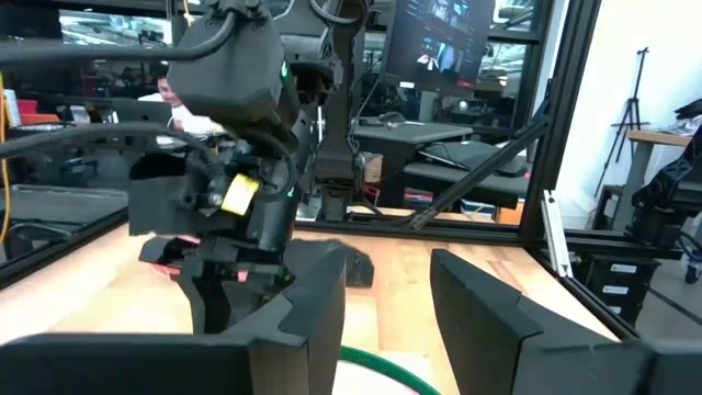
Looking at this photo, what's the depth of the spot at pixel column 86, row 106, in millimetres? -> Depth: 1992 mm.
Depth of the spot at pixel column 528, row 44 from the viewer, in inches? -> 145.5 in.
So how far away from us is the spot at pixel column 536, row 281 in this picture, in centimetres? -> Roughly 52.1 cm.
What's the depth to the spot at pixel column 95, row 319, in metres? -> About 0.358 m.
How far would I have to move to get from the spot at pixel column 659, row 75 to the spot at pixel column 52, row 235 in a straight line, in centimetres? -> Straight line: 372.5 cm.
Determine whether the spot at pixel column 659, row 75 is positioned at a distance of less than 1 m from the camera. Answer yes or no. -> no
